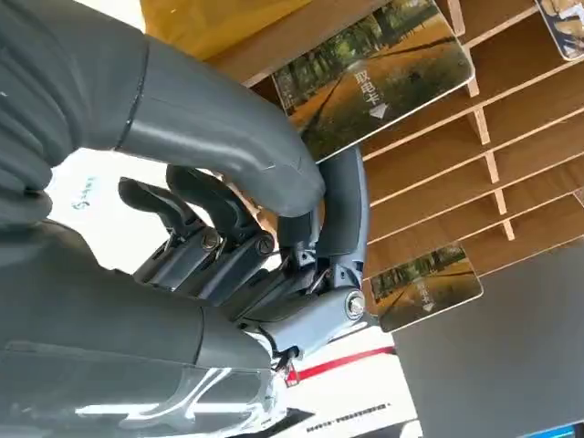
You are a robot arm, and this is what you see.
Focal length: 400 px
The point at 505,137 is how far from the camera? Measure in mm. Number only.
160
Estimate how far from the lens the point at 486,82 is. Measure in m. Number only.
0.14
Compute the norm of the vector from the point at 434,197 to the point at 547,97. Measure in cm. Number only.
6
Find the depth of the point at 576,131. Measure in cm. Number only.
17
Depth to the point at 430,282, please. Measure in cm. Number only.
20
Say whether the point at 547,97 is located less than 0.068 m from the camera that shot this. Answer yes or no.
no
